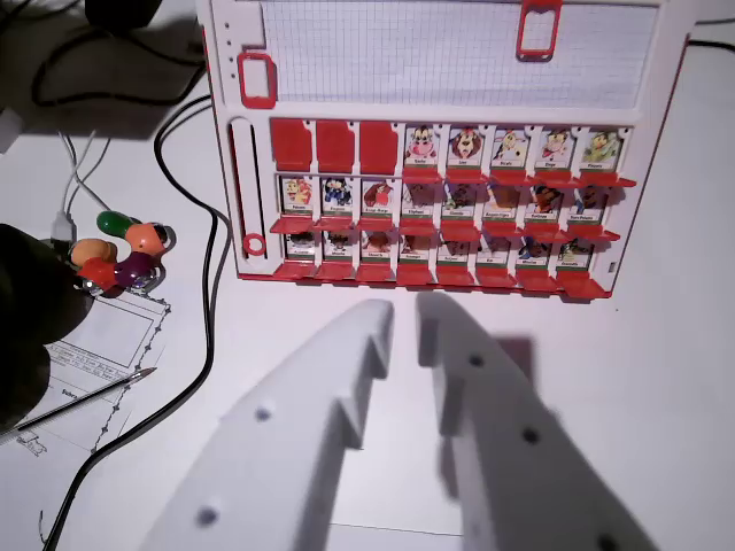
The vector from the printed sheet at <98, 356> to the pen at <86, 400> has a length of 3.4 centimetres.
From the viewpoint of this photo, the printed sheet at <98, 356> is 32.7 centimetres away.
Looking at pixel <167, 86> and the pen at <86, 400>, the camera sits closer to the pen at <86, 400>.
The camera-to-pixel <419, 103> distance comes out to 27.2 centimetres.
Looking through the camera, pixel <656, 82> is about 25.6 centimetres away.
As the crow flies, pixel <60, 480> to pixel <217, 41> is 33.8 centimetres.
